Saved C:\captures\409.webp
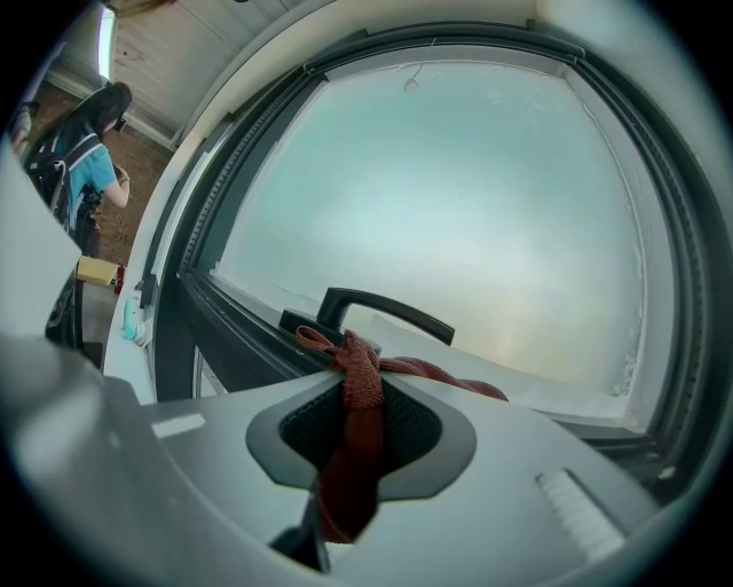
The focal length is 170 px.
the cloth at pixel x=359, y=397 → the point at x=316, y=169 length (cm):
34.7
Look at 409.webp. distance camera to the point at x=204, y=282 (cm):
24.6
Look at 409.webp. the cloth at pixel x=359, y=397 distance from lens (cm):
6.7
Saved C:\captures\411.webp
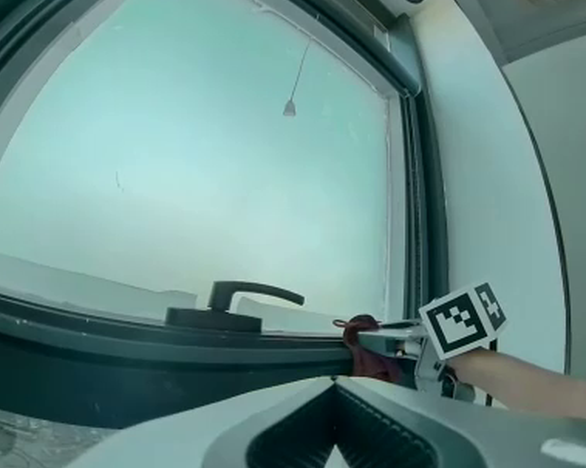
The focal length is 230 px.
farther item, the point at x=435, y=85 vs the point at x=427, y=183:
point at x=435, y=85
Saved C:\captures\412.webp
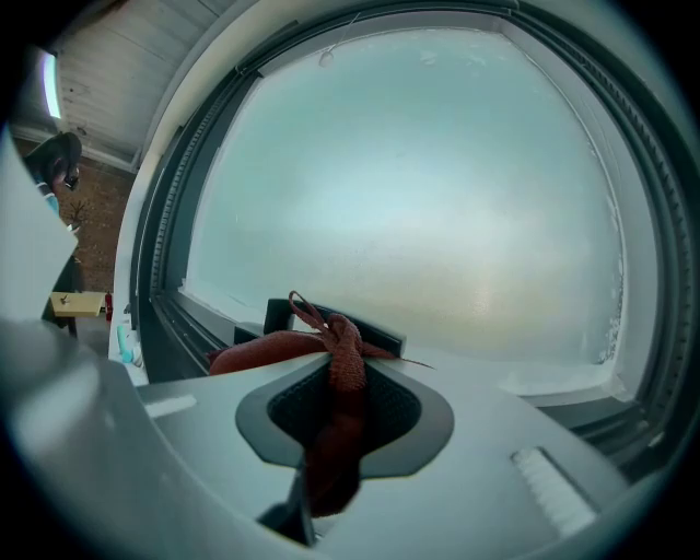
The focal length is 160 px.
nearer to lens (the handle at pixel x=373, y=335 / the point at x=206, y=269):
handle at pixel x=373, y=335
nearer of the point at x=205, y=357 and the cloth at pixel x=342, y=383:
cloth at pixel x=342, y=383
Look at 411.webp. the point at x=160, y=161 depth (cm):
31.7
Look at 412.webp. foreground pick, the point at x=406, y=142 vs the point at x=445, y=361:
point at x=445, y=361
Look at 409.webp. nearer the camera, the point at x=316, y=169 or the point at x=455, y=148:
point at x=455, y=148
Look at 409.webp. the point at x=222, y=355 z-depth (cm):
17.3
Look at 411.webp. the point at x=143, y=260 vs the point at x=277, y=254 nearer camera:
point at x=143, y=260
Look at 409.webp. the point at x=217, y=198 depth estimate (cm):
30.5
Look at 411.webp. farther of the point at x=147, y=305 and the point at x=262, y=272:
point at x=262, y=272
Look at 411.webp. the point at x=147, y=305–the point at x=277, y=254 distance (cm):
20.1
